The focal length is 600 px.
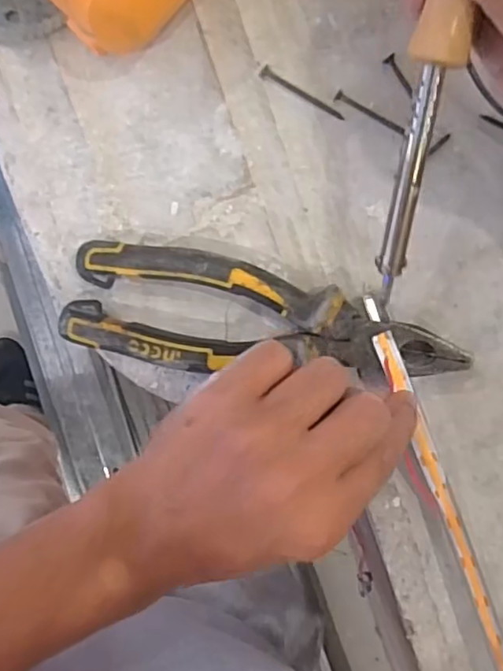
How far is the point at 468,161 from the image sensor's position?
31.2 centimetres

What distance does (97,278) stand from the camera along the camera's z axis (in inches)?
12.17

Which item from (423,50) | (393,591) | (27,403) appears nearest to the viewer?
(423,50)

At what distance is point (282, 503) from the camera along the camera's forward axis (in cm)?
22.0

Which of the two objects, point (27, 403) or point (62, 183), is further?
point (27, 403)

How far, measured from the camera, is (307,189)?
1.025ft

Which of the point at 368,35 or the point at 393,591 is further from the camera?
the point at 393,591

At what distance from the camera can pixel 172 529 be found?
0.781 feet

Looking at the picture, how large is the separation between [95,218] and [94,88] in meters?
0.067

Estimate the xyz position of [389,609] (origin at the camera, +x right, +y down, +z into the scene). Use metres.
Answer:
(0.078, 0.156, 0.344)

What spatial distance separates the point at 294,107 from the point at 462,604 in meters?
0.286

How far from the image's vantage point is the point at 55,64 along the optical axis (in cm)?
30.5

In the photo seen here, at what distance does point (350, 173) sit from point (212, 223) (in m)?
0.077

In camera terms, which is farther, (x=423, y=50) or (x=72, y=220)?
(x=72, y=220)

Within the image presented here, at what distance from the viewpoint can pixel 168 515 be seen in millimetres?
238

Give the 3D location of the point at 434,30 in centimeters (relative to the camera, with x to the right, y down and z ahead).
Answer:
(7.0, -11.6, 22.5)

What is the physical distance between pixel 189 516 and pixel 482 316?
19.0 centimetres

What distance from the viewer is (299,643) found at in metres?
0.444

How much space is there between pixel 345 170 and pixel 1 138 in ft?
0.588

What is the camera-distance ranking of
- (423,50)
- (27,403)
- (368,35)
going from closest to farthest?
1. (423,50)
2. (368,35)
3. (27,403)

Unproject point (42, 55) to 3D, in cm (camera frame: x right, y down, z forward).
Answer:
(-10.7, -14.3, 30.4)

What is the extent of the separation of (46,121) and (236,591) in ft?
1.095

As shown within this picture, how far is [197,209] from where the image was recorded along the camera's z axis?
31.3 cm
